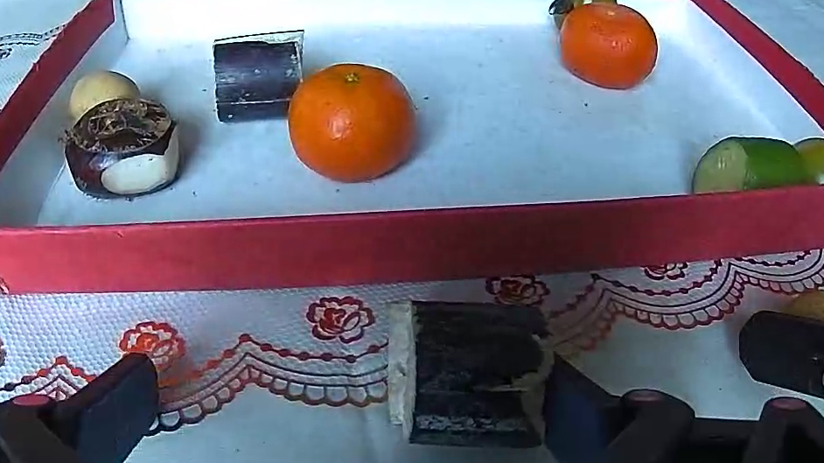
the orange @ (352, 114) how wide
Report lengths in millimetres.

approx. 42mm

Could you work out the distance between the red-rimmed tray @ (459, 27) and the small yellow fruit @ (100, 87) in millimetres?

approx. 178mm

